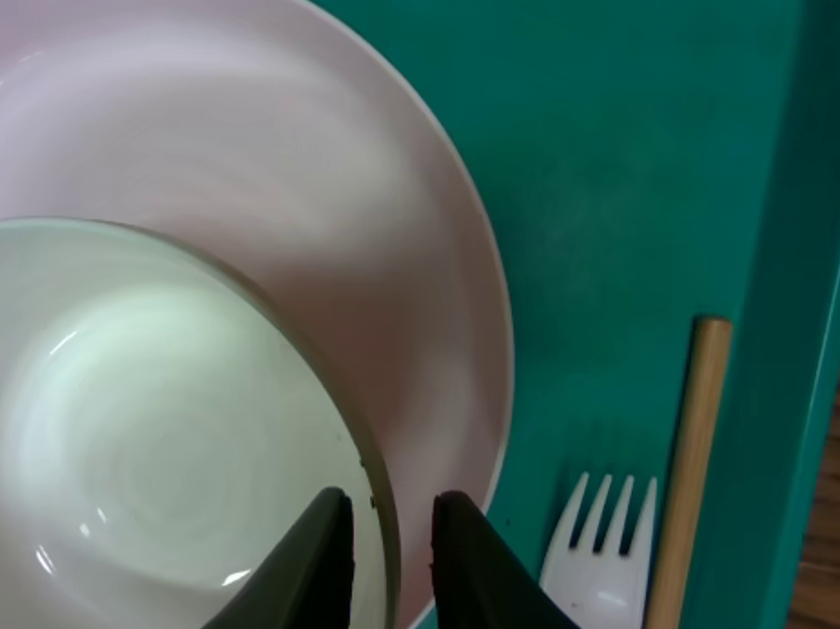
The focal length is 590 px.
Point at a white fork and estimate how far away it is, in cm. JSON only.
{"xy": [590, 580], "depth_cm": 14.0}
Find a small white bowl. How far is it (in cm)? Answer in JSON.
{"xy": [87, 434], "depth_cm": 14.8}
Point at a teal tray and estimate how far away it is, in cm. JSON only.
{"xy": [663, 109], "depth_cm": 13.9}
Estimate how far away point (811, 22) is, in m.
0.13
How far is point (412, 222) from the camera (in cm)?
13.9
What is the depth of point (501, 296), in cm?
13.0
